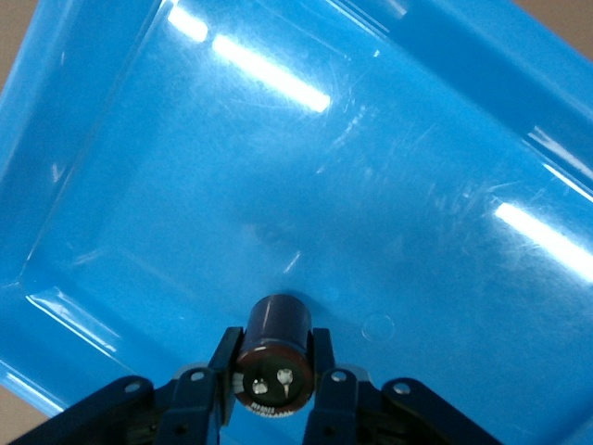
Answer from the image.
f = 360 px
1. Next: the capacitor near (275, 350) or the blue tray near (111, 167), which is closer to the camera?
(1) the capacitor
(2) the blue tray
1
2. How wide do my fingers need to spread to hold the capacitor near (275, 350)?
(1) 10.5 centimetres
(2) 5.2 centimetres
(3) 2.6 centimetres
3
